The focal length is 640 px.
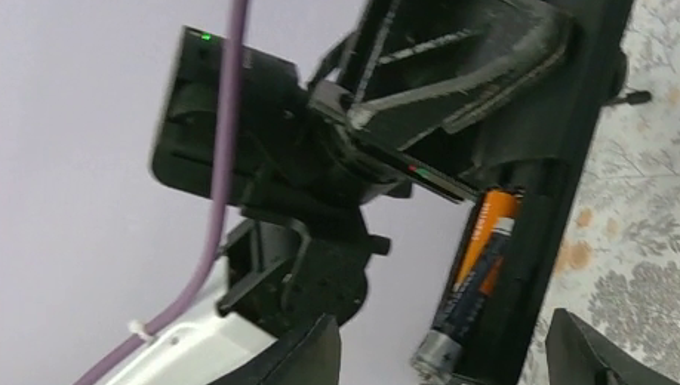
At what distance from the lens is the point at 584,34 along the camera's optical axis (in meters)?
0.155

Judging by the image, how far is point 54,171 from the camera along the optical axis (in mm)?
732

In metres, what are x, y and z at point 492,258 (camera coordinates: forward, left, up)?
(0.149, -0.037, -0.016)

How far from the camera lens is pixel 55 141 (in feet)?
2.395

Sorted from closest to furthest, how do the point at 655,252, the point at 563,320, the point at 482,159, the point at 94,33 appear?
the point at 563,320 < the point at 482,159 < the point at 655,252 < the point at 94,33

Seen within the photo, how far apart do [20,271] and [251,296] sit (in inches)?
19.22

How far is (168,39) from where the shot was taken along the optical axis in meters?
0.750

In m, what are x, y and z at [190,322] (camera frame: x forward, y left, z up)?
(0.359, 0.079, -0.071)

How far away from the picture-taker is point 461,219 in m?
0.865

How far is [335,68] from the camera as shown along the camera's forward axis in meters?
0.311

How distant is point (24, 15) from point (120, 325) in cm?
33.6

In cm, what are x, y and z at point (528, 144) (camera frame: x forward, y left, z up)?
(15.6, -4.7, 1.2)

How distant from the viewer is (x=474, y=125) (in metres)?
0.210

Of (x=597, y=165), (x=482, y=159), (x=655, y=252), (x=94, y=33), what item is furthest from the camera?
(x=94, y=33)

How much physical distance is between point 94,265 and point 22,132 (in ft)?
0.505

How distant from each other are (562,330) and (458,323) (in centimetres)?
2.8

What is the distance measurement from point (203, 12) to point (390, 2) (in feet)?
1.796

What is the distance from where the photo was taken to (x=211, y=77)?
0.289 m

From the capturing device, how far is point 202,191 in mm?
317

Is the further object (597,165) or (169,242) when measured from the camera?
(169,242)

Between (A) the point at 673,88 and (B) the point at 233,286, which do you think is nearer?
(B) the point at 233,286

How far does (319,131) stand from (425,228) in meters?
0.566

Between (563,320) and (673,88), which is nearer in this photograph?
(563,320)
